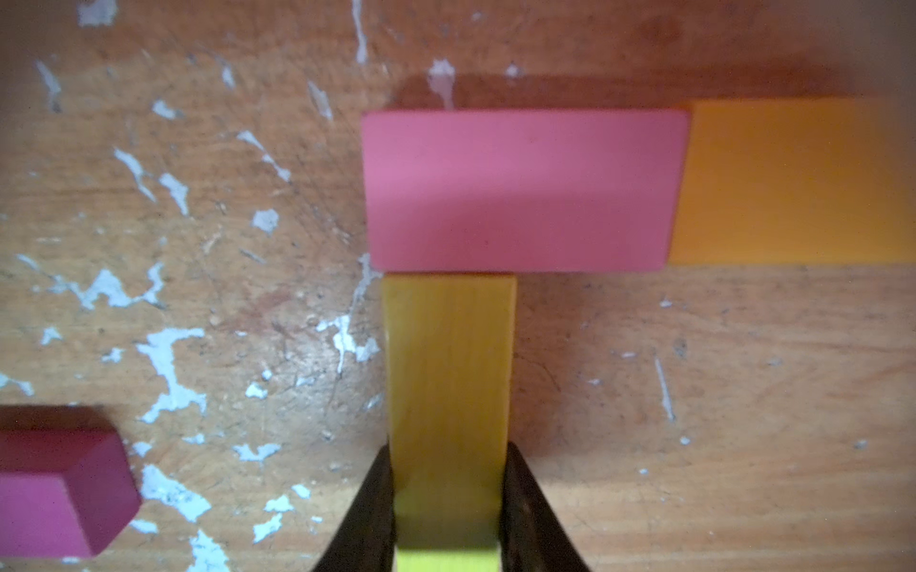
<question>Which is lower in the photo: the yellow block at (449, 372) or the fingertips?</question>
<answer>the fingertips</answer>
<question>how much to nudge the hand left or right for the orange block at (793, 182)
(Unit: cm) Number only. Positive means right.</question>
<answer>+6.5</answer>
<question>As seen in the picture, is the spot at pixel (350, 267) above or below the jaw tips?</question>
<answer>above</answer>
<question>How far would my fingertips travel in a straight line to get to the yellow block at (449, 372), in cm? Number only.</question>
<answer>3.7</answer>
